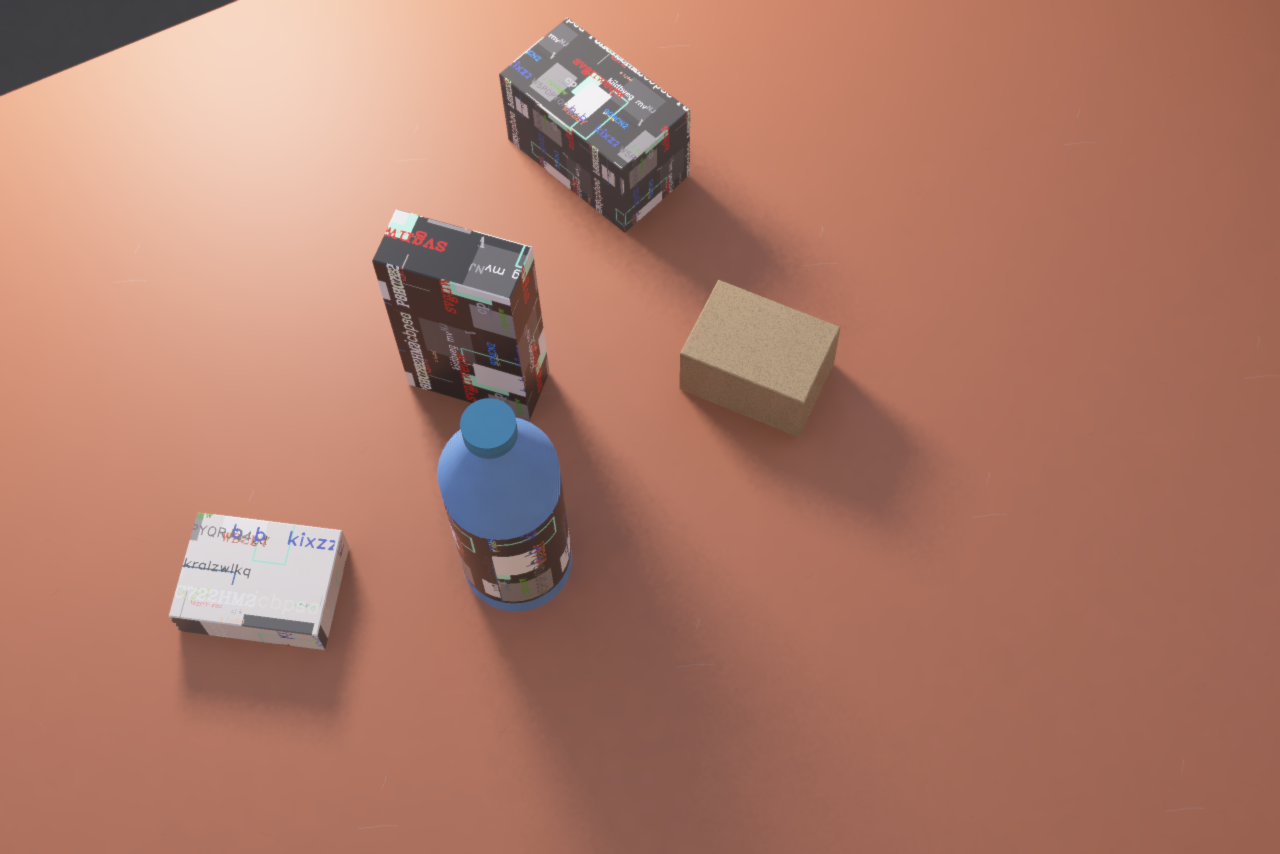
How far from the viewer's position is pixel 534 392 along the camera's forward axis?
3.721ft

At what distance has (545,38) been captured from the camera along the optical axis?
1.188 m

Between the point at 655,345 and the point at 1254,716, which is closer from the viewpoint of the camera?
the point at 1254,716

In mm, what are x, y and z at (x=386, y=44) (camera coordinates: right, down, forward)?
(-189, -284, 1286)

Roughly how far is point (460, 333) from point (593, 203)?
0.637 feet

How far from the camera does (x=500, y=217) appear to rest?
3.991 feet

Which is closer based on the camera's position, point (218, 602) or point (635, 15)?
point (218, 602)

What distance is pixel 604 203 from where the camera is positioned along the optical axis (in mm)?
1198

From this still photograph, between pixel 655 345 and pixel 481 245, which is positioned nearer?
pixel 481 245

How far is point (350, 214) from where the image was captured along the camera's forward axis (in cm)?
122.0

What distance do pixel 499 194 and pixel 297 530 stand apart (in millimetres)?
293

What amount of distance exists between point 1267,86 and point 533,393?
1.917 ft

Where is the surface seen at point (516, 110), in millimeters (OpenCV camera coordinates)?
(-86, -219, 1198)

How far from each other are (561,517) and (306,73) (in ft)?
1.489

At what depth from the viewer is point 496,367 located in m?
1.090

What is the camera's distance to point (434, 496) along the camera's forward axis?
1.122 m

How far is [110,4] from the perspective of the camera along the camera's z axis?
231.0cm
